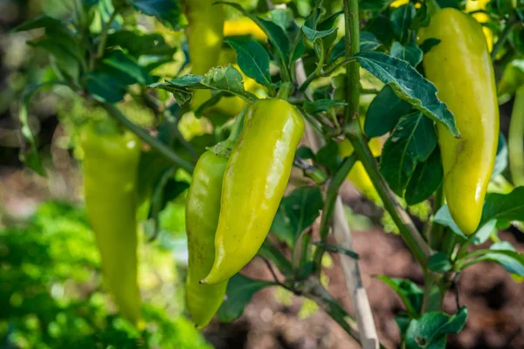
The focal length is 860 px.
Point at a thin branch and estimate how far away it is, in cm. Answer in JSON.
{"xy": [105, 35], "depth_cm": 64.0}
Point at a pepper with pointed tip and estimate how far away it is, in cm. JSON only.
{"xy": [467, 107], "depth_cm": 49.0}
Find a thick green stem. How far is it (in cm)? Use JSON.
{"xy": [389, 197], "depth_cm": 55.3}
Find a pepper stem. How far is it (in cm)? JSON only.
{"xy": [231, 138], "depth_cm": 49.0}
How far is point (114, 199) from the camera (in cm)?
69.8
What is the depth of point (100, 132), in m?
0.696
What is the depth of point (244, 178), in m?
0.455
